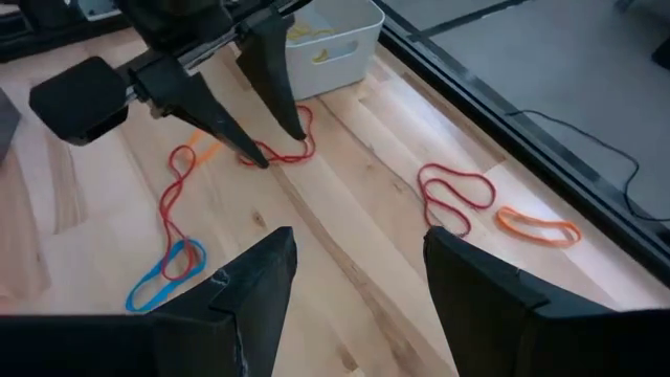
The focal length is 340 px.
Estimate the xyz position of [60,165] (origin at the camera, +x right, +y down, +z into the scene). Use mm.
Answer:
(-278, -20, 345)

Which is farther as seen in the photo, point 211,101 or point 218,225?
point 218,225

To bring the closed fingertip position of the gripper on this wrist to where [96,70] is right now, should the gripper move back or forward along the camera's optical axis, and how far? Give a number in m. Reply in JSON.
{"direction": "forward", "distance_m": 0.056}

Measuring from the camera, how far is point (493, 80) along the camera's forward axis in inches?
69.96

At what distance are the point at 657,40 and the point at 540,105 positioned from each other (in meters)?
1.101

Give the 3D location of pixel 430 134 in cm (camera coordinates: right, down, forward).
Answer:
(11.4, -6.0, 39.5)

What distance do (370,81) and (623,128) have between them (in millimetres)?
1814

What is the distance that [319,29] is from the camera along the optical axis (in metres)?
0.490

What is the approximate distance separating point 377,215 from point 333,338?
0.395ft

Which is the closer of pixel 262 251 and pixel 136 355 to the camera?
pixel 136 355

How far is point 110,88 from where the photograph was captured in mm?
168

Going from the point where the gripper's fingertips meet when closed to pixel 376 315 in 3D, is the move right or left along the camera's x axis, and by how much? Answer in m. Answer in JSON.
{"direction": "right", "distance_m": 0.026}

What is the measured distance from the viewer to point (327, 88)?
415 mm

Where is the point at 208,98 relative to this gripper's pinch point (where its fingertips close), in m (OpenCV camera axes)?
(-0.082, -0.069, 0.089)

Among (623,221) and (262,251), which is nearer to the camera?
(262,251)

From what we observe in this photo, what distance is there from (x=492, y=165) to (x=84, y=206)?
16.47 inches

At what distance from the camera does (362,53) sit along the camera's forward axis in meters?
0.397

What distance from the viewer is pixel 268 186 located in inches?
13.57

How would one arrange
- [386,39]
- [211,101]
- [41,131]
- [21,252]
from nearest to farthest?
1. [211,101]
2. [21,252]
3. [41,131]
4. [386,39]

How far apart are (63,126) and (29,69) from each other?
38.1 centimetres

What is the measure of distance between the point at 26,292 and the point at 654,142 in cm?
221.4

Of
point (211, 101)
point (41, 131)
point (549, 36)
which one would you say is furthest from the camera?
point (549, 36)

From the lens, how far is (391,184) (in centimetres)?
35.3

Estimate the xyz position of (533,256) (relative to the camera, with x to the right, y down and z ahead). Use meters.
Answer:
(0.189, 0.066, 0.318)

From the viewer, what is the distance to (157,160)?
1.163 feet

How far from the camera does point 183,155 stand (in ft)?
1.182

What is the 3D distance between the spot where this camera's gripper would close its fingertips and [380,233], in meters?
0.219
